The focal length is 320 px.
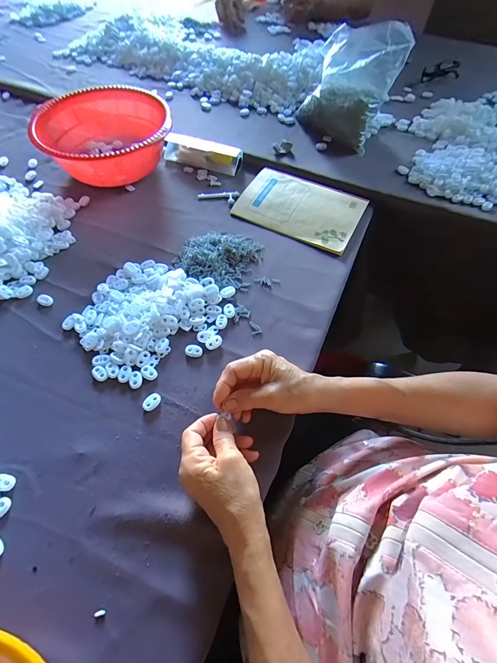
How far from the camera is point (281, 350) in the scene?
0.43 m

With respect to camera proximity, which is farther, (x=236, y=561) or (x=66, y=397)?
(x=66, y=397)

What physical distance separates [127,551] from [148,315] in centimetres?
26.2

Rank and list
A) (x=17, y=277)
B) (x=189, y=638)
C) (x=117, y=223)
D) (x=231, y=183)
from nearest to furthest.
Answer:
(x=189, y=638) < (x=17, y=277) < (x=117, y=223) < (x=231, y=183)

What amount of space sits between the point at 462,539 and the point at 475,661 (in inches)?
2.32

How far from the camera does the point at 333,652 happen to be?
9.65 inches

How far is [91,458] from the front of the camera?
35.0 cm

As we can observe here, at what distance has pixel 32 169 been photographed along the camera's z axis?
63.4 cm

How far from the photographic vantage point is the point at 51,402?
1.261ft

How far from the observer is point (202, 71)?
2.616 ft

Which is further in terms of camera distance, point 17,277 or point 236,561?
point 17,277

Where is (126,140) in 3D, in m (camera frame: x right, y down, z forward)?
(-0.269, -0.422, 0.704)

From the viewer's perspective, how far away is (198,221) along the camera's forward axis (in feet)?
1.85

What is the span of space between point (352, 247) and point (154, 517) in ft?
1.56

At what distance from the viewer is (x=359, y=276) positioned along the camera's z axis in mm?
772

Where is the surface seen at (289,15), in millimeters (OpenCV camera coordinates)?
(132, -1024, 1035)

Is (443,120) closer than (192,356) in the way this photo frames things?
No

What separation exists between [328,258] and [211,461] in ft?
1.20

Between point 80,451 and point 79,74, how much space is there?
3.205 ft

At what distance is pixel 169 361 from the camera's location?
16.28 inches

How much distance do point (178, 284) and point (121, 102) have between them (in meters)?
0.47

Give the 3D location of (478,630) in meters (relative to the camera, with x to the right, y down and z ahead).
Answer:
(0.119, 0.155, 0.165)

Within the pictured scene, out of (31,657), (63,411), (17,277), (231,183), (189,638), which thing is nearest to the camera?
(31,657)
